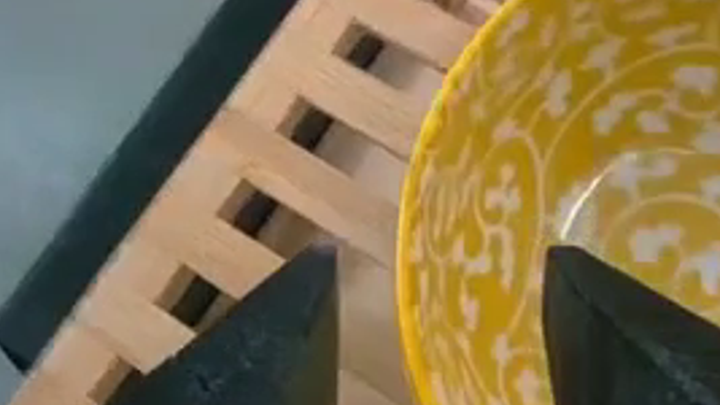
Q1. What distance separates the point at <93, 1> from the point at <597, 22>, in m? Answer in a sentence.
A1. The point at <93, 1> and the point at <597, 22> are 1.201 m apart.

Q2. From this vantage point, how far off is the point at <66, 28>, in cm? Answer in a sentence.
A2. Relative to the camera, the point at <66, 28> sits at a depth of 123.6 cm.

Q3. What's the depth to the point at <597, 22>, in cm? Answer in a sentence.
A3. From the viewpoint of this photo, the point at <597, 22> is 15.4 cm away.

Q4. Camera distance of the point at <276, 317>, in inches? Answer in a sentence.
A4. Looking through the camera, the point at <276, 317> is about 3.3 in away.

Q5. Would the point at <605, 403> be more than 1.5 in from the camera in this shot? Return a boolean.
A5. True

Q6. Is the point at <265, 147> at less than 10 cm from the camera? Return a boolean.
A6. False

